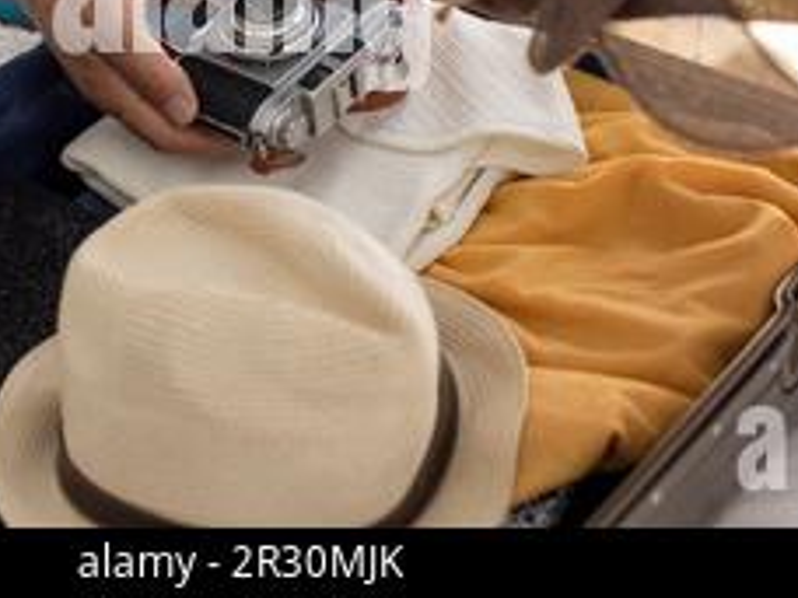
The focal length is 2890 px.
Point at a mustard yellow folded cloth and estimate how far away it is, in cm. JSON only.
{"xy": [638, 278], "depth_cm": 153.8}
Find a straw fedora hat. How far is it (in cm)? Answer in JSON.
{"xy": [257, 382], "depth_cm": 135.2}
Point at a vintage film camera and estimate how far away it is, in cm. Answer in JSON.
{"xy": [285, 61], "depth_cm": 161.3}
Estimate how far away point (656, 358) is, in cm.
148.0
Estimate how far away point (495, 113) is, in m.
1.617
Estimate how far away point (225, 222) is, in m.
1.446
